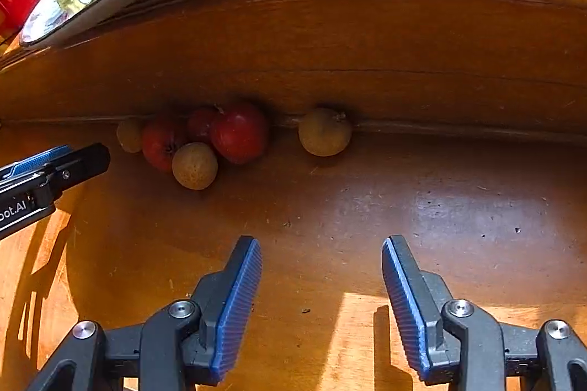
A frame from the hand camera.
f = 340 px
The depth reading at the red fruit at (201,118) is 7 inches.
